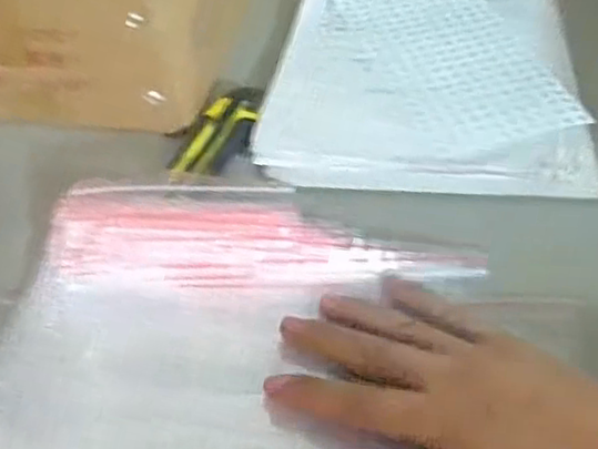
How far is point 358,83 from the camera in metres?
0.590

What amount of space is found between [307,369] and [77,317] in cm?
13.7

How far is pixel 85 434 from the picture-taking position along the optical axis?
1.269 feet

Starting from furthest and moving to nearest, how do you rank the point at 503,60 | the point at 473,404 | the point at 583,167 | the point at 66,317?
the point at 503,60 > the point at 583,167 > the point at 66,317 > the point at 473,404

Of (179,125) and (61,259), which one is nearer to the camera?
(61,259)

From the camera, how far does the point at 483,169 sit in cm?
50.6

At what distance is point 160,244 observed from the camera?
45.4 cm

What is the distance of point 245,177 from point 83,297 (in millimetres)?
142

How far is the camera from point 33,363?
0.419 metres

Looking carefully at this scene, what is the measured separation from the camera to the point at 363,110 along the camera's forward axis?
1.851 feet

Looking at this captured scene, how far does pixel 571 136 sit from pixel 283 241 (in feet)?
0.759

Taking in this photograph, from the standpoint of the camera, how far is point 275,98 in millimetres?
572

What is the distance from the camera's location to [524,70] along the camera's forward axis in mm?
585

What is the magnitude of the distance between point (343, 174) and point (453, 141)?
0.263 ft

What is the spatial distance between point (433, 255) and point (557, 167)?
0.121 metres

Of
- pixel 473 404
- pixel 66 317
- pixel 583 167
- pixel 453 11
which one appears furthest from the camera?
pixel 453 11

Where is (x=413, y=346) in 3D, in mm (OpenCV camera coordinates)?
(59, 63, 388)

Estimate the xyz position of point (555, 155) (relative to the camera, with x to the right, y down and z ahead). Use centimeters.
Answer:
(17.6, -4.7, 51.5)

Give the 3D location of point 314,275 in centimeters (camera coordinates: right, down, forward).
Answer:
(0.9, 3.0, 44.6)

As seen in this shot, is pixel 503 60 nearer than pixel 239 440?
No

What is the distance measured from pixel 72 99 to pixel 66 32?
4.8 centimetres

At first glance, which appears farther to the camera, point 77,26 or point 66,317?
point 77,26

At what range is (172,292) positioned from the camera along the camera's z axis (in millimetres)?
440
